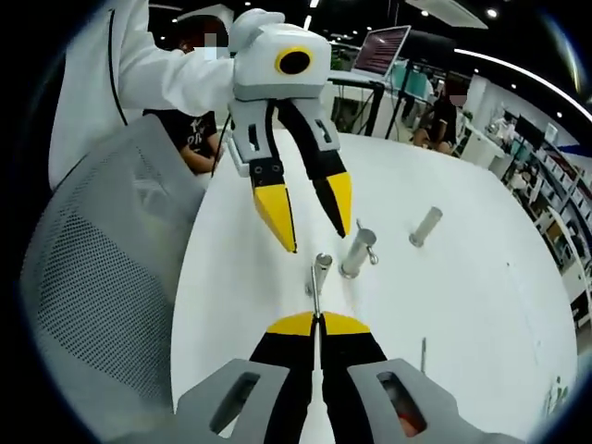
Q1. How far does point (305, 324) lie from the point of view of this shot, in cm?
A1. Close to 9.4cm.

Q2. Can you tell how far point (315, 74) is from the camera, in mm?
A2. Close to 121mm.

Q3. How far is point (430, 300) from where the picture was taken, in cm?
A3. Its depth is about 20.1cm.

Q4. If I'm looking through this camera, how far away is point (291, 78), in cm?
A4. Roughly 11.8cm from the viewpoint.

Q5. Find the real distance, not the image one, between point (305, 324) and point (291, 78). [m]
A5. That's roughly 0.166m.

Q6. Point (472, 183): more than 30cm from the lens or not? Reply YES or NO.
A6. YES

